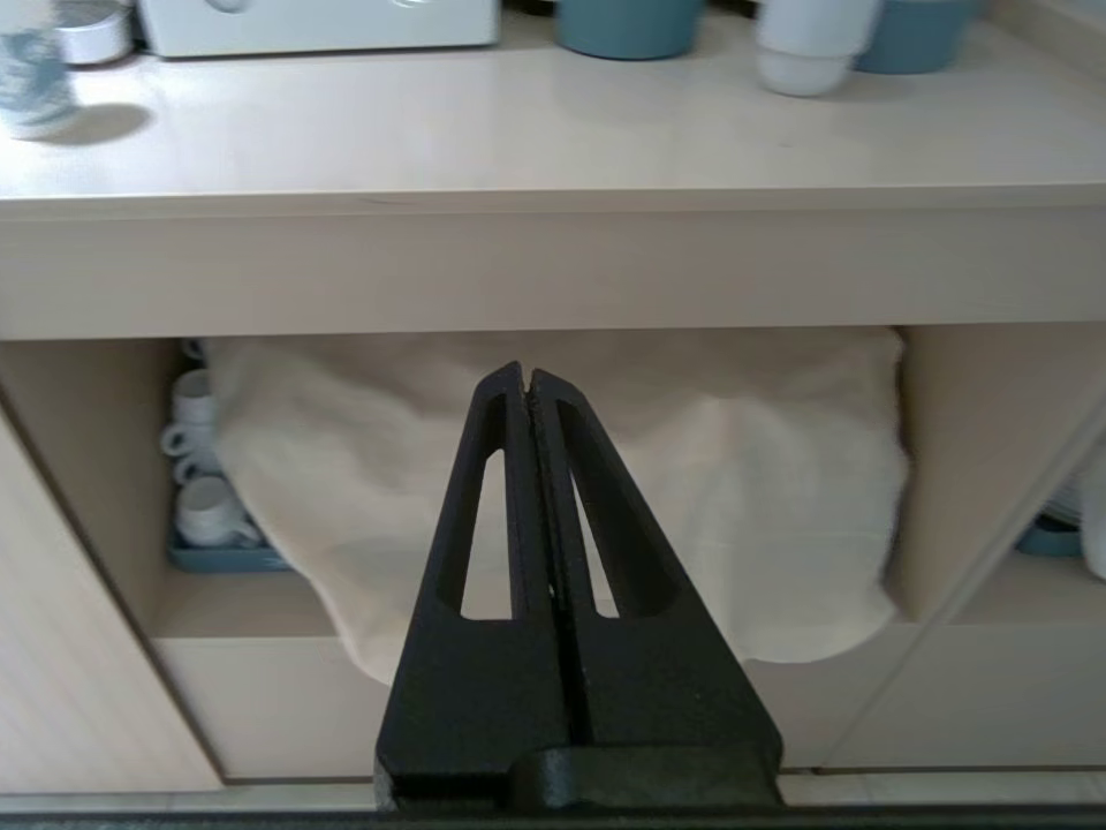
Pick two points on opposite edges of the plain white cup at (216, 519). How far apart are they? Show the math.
True span ~ 7.4 cm
Endpoints: (212, 477), (220, 545)
Span in pixels = sqrt((220 - 212)**2 + (545 - 477)**2) = 68 px
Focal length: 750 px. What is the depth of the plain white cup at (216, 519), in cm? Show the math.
Distance from the camera = focal length * true span / span in pixels = 750 * 7.4 / 68 = 81.6 cm
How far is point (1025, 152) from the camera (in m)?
0.463
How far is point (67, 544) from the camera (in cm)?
63.8
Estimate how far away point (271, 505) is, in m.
0.753
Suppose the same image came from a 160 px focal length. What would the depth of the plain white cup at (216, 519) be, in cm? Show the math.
Distance from the camera = focal length * true span / span in pixels = 160 * 7.4 / 68 = 17.4 cm
